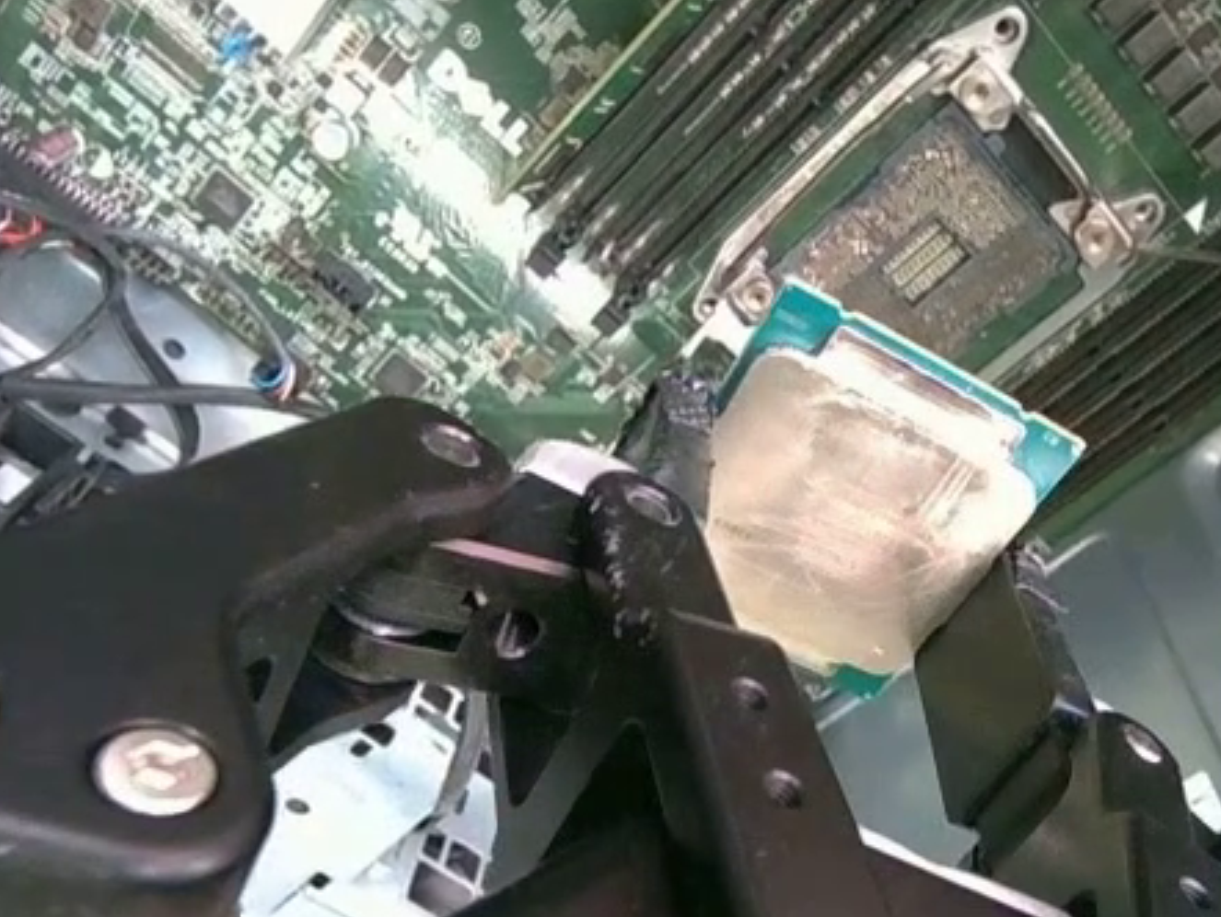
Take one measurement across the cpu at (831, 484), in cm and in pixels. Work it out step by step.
Real size ≈ 4.2 cm
Edge pixels: (716, 412), (978, 576)
Size in the image = sqrt((978 - 716)^2 + (576 - 412)^2) = 309 px
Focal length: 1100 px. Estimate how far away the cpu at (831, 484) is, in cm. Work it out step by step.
Depth = focal length * real size / size in the image = 1100 * 4.2 / 309 = 15.0 cm
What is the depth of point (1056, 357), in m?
0.287
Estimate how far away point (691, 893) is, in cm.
7.3
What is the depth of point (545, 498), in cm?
11.5
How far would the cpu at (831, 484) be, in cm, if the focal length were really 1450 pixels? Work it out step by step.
Depth = focal length * real size / size in the image = 1450 * 4.2 / 309 = 19.7 cm
